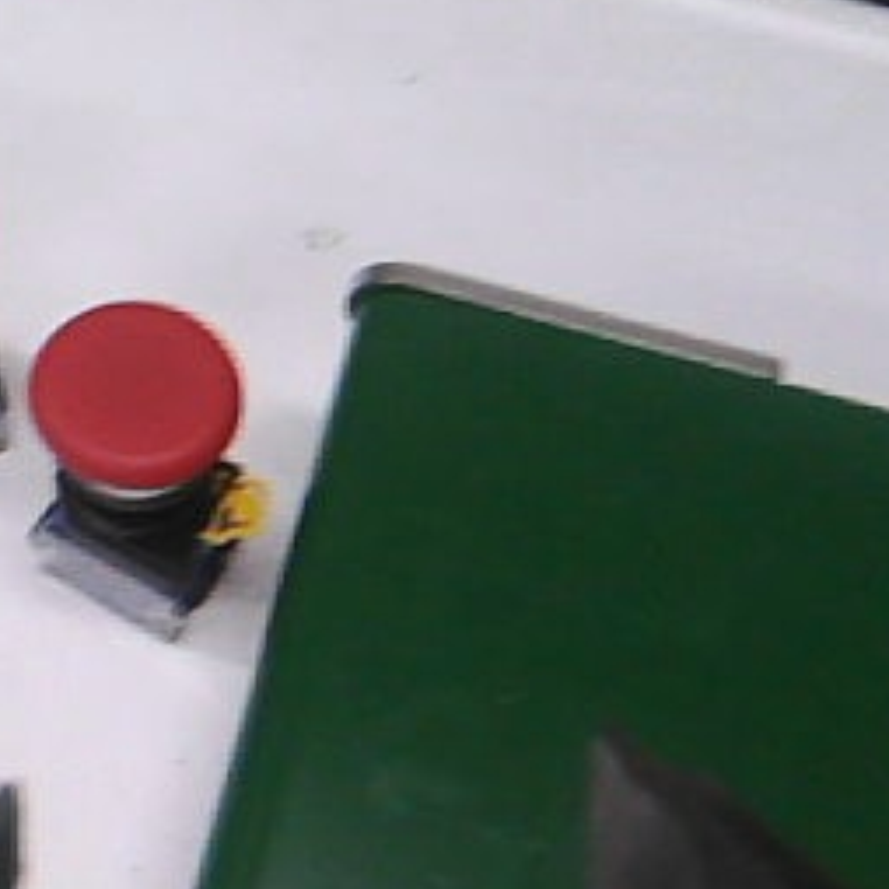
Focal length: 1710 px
Q1. Considering the gripper fingers open to 0.09 m, is the red button too wide to fit between them?
A) No
B) Yes
A1. A) No

Q2. Assuming the camera doesn't move, which way should the red button be pushed sideways so it sits in the horizontal centre of the image?
A) right
B) left
A2. A) right

